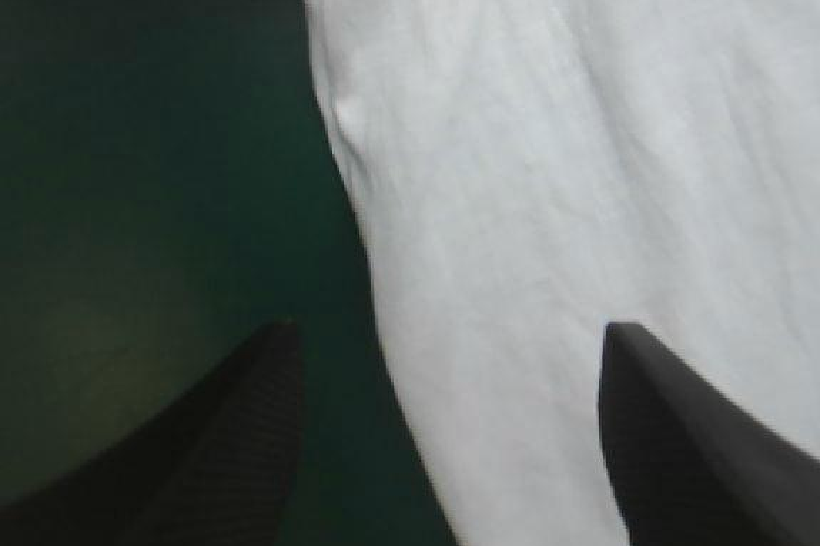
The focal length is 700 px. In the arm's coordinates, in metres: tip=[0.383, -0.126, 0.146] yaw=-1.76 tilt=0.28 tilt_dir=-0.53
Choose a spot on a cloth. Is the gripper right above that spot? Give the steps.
Cloth: pixel (616, 100)
Going straight down, the gripper lands at: (433, 286)
Error right in the picture ≈ 0.049 m
Error up in the picture ≈ 0.046 m
Picture right, in the arm's axes = (cos(yaw), sin(yaw)) = (cos(-1.76), sin(-1.76)) = (-0.188, -0.982)
Picture up, in the arm's axes = (-sin(yaw), cos(yaw)) = (0.982, -0.188)
Move = error right * picture right + error up * picture up = 0.049 * (-0.188, -0.982) + 0.046 * (0.982, -0.188) = (0.036, -0.057) m
New position = tip + move = (0.383, -0.126) + (0.036, -0.057) = (0.419, -0.183) m
Length of the move = sqrt(0.036^2 + (-0.057)^2) = 0.067 m
Lined up (within 0.02 m)? 0.067 >= 0.02, so no
